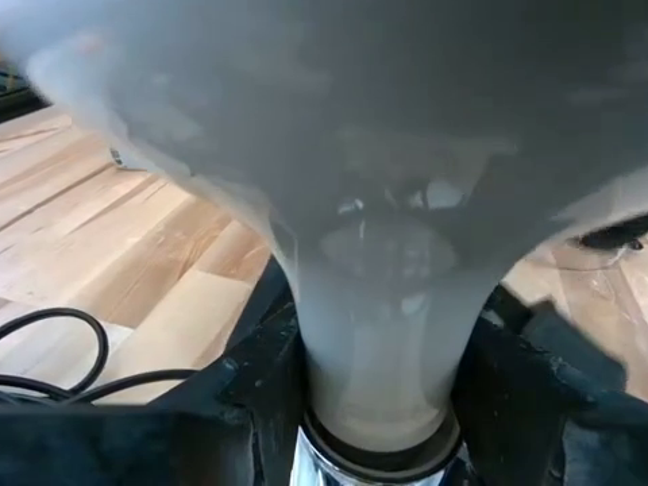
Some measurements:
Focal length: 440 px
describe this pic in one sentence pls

A close-up of a glossy, pale bulb-shaped object whose narrow neck sits between dark gripper fingers, with a wooden surface behind it.

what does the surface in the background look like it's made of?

It looks like wood, laid in light-toned planks or strips.

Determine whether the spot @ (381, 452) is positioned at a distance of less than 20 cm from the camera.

yes

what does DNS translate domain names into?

IP addresses

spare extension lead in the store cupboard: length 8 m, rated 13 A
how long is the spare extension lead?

8 m

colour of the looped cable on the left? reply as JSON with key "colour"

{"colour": "black"}

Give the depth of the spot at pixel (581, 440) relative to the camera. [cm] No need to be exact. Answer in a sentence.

The camera is separated from the spot at pixel (581, 440) by 5 cm.

